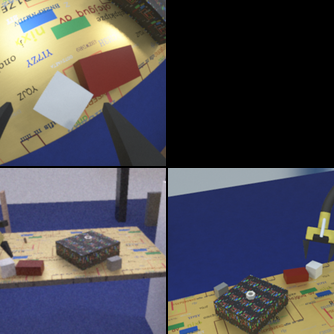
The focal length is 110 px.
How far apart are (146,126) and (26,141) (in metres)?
1.569

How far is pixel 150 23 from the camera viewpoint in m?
0.224

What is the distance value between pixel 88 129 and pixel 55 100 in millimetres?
1010

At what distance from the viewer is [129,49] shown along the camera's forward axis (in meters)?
0.187

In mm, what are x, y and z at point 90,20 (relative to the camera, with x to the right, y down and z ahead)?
(19, -130, 209)

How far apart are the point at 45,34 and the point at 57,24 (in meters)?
0.031

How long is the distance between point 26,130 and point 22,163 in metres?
1.122

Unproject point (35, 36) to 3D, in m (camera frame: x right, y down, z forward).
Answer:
(-0.083, -0.085, 0.177)

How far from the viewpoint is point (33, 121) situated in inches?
6.96

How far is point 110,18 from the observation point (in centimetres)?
22.4

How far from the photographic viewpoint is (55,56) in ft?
0.620

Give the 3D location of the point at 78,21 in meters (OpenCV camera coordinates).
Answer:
(-0.007, -0.121, 0.201)

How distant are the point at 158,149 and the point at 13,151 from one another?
2.255 metres

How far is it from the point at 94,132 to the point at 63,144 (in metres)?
0.337

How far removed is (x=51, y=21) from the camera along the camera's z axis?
0.609 feet

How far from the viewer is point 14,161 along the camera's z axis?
0.809 meters

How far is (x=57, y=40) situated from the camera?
19.0 centimetres

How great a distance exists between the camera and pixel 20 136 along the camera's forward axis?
0.168 meters
